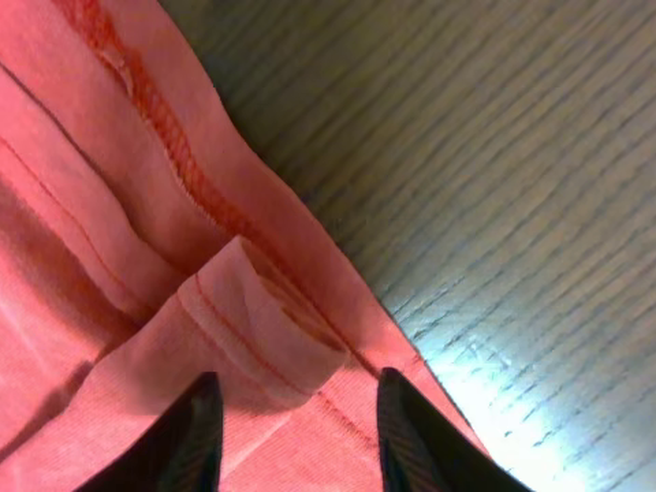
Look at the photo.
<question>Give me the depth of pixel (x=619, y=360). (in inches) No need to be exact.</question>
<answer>4 in</answer>
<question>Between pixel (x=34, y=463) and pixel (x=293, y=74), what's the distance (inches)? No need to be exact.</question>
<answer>5 in</answer>
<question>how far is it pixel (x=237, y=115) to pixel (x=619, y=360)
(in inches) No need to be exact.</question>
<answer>4 in</answer>
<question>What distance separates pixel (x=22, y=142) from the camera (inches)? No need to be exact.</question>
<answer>4 in</answer>
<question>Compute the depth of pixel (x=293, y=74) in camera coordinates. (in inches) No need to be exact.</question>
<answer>4 in</answer>
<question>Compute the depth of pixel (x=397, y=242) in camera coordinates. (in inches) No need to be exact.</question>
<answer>4 in</answer>
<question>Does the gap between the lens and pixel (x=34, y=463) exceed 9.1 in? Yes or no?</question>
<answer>No</answer>
